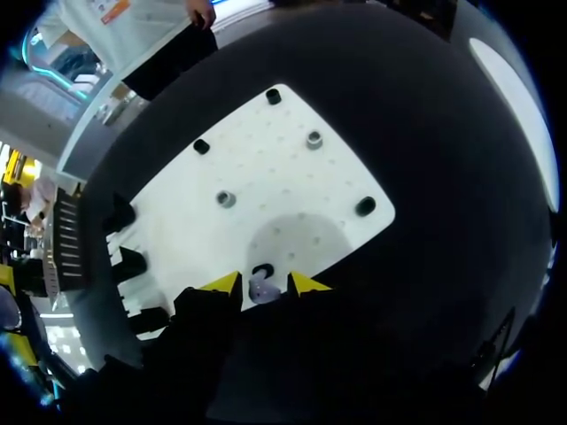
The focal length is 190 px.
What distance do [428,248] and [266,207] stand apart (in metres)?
0.13

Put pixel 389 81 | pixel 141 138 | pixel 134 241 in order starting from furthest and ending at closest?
pixel 141 138 → pixel 134 241 → pixel 389 81

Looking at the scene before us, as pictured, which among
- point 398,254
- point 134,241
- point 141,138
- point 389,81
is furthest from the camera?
point 141,138

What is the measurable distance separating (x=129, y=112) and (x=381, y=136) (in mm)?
2266

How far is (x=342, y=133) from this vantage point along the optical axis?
0.447 ft

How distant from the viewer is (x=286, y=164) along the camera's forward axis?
0.14 meters

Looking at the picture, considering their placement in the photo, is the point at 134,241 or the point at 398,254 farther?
the point at 134,241

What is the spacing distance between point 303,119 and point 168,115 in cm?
18.5

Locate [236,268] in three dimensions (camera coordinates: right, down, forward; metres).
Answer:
(-0.027, 0.046, 0.131)

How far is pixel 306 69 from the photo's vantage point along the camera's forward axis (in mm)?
162

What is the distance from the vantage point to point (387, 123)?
127 mm

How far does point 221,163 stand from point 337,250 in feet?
0.38

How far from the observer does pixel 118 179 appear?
21.1cm

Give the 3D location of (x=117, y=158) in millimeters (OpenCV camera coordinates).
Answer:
(-261, -80, 227)

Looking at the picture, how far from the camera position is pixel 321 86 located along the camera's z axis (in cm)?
15.2

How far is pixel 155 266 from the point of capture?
0.15 metres

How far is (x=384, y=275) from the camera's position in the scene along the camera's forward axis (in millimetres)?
107

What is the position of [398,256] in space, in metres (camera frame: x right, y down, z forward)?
(0.088, 0.035, 0.107)

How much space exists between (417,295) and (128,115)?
232.4cm

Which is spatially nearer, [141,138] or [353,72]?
[353,72]

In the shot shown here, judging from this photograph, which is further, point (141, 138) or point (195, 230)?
point (141, 138)

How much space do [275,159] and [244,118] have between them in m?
0.06

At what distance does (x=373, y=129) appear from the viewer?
5.12 inches
